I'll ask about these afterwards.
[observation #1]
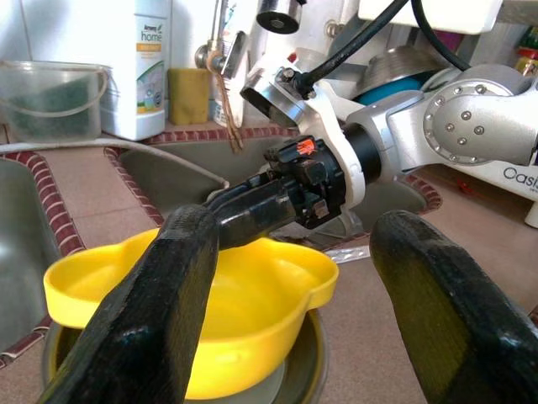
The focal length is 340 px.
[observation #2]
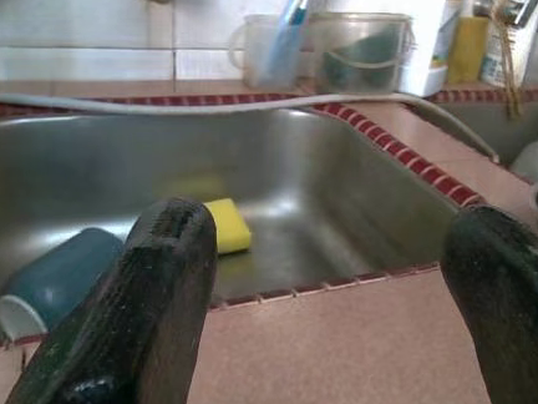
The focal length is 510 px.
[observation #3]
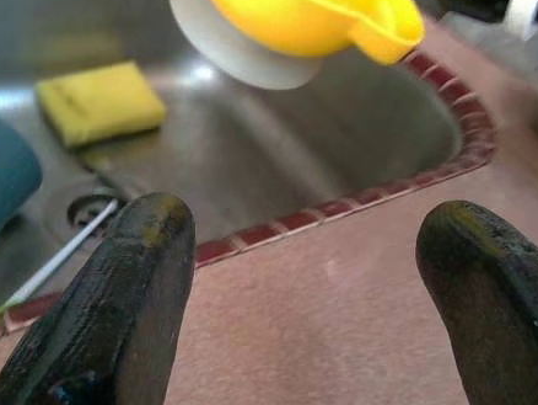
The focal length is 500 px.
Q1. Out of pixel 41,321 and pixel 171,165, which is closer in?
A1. pixel 41,321

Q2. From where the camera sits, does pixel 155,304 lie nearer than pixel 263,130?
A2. yep

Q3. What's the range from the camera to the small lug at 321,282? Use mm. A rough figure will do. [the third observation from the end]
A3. 187

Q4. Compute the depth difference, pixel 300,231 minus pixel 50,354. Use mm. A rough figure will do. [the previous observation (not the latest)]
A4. 532

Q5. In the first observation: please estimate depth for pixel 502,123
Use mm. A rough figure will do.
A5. 198

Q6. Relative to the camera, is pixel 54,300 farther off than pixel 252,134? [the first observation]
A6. nope

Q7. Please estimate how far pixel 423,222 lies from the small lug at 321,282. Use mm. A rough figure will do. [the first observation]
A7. 104

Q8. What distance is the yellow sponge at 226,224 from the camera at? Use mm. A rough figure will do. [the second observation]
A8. 563

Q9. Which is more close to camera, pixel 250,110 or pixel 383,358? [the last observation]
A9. pixel 383,358

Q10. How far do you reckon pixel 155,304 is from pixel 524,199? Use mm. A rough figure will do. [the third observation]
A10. 230

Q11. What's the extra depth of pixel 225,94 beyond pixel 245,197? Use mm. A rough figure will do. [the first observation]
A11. 372

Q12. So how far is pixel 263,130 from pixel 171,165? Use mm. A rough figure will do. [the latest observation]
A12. 97

